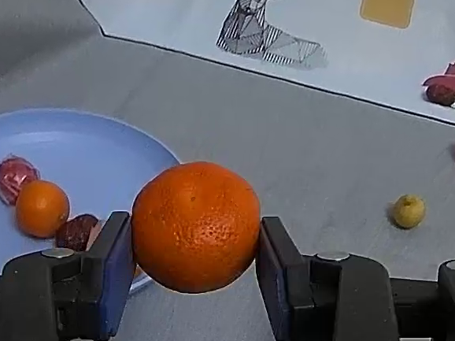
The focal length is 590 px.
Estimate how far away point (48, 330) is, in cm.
7.3
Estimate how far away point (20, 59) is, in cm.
53.9
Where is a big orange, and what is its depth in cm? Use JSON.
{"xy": [195, 225], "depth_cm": 12.9}
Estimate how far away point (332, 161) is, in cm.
50.4
